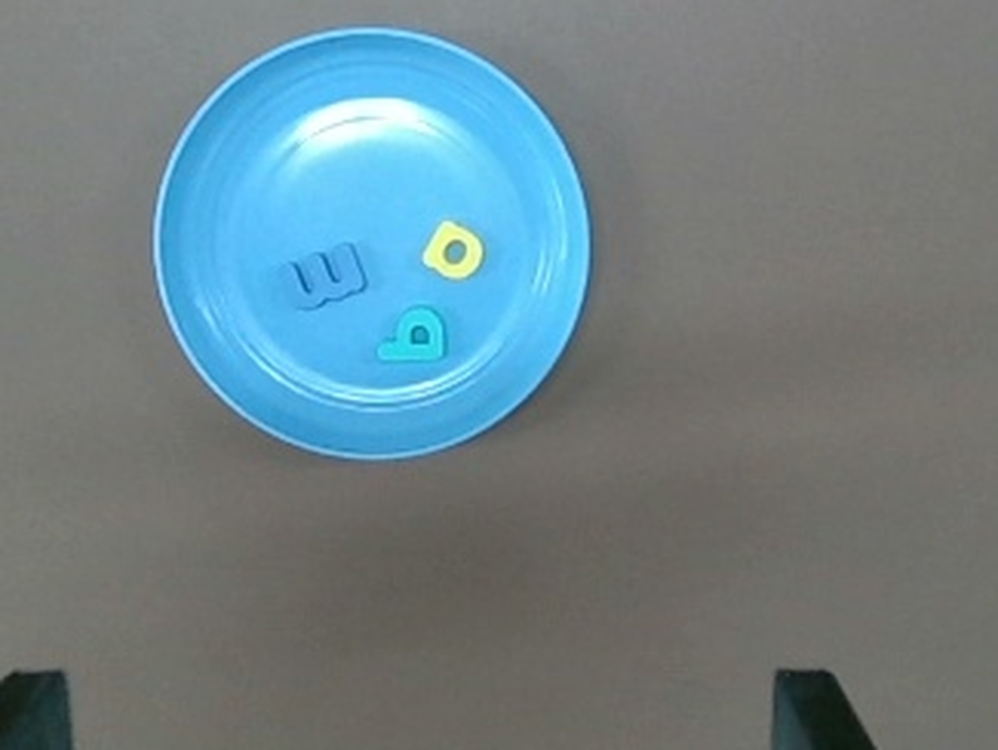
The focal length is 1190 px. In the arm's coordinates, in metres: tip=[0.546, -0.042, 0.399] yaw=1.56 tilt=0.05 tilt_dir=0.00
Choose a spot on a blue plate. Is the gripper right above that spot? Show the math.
Blue plate: pixel (373, 204)
Going straight down, the gripper lands at: (479, 263)
Gap right in the picture ≈ -0.049 m
Gap up in the picture ≈ 0.027 m
Picture right, in the arm's axes = (cos(yaw), sin(yaw)) = (cos(1.56), sin(1.56)) = (0.011, 1.000)
Picture up, in the arm's axes = (-sin(yaw), cos(yaw)) = (-1.000, 0.011)
Move = gap right × picture right + gap up × picture up = -0.049 × (0.011, 1.000) + 0.027 × (-1.000, 0.011) = (-0.028, -0.049) m
New position = tip + move = (0.546, -0.042) + (-0.028, -0.049) = (0.518, -0.091) m
Distance to move = √((-0.028)² + (-0.049)²) = 0.056 m
Lined up (within 0.02 m)? 0.056 ≥ 0.02, so no
